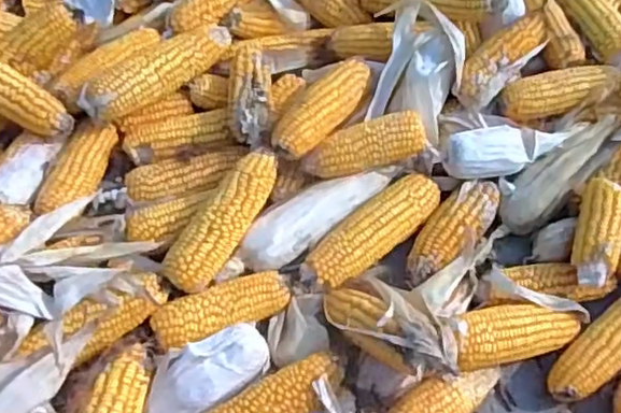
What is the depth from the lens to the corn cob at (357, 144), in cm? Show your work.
Edge pixels: (301, 165), (425, 130)
True size parallel to the image plane ≈ 13.4 cm
Size in pixels = sqrt((425 - 301)^2 + (165 - 130)^2) = 129 px
Focal length ≈ 690 px
Depth = focal length * true size / size in pixels = 690 * 13.4 / 129 = 71.7 cm
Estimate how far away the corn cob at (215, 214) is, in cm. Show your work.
Edge pixels: (271, 151), (174, 287)
True size parallel to the image plane ≈ 16.2 cm
Size in pixels = sqrt((271 - 174)^2 + (287 - 151)^2) = 167 px
Depth = focal length * true size / size in pixels = 690 * 16.2 / 167 = 66.9 cm
